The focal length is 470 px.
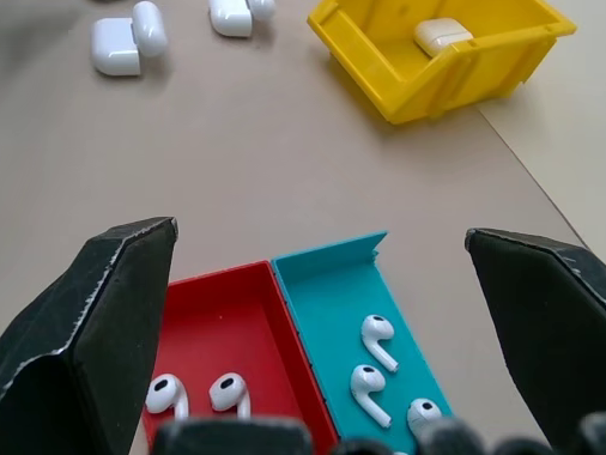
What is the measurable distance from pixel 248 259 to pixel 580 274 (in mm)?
203

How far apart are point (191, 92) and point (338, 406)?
222 mm

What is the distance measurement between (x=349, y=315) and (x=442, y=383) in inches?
2.37

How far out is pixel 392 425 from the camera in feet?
0.737

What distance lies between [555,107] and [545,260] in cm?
39.5

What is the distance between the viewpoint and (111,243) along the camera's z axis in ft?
0.244

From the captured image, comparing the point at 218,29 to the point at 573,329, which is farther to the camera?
the point at 218,29

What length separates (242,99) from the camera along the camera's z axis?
0.328 m

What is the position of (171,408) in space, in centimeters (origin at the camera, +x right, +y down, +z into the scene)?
(-5.5, 7.7, 20.1)

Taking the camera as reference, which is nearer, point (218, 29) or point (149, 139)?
point (149, 139)

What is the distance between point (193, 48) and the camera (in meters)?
0.348

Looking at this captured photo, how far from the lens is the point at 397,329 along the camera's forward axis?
25.4cm

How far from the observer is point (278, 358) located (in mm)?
226

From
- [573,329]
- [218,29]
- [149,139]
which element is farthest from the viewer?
[218,29]

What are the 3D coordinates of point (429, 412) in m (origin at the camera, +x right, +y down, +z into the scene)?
(0.059, 0.086, 0.225)

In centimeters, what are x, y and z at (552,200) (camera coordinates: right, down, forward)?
(18.1, -2.0, 34.2)

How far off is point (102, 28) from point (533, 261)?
32.4cm

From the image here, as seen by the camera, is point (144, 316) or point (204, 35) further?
point (204, 35)

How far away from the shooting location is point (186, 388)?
213 mm

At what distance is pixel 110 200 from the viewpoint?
0.259 meters

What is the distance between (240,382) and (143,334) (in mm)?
133

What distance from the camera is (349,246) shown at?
0.246 meters

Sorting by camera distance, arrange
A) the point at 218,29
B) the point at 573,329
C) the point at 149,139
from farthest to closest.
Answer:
the point at 218,29, the point at 149,139, the point at 573,329
